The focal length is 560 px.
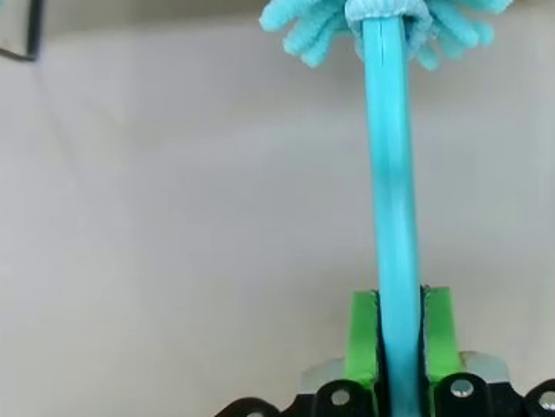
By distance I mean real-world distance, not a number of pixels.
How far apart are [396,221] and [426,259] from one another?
0.753 feet

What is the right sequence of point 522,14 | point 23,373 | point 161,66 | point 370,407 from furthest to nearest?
point 23,373 → point 161,66 → point 522,14 → point 370,407

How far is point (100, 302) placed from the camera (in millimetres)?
391

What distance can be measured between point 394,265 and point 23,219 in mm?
354

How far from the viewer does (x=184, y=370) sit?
14.99 inches

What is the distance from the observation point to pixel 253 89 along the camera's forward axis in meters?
0.363

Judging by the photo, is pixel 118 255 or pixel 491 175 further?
pixel 118 255

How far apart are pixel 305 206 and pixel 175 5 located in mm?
168

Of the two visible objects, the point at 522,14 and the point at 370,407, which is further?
the point at 522,14

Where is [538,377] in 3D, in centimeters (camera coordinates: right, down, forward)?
(17.1, 11.7, 33.4)

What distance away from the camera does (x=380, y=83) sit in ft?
0.416

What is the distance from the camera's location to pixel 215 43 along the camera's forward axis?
0.367 meters

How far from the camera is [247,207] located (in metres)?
0.367

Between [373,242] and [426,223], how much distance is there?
0.037m

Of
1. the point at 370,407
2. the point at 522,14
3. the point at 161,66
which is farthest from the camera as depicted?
the point at 161,66

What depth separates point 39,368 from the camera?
1.332ft

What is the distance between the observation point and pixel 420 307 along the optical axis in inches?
5.24

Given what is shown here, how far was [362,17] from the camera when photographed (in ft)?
0.411

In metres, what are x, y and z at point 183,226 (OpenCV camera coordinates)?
(-0.064, 0.012, 0.376)

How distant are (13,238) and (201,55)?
20.4cm

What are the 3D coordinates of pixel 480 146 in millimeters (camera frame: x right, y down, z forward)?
(128, -39, 336)

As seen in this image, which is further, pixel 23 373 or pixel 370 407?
pixel 23 373

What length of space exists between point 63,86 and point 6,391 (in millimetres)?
252
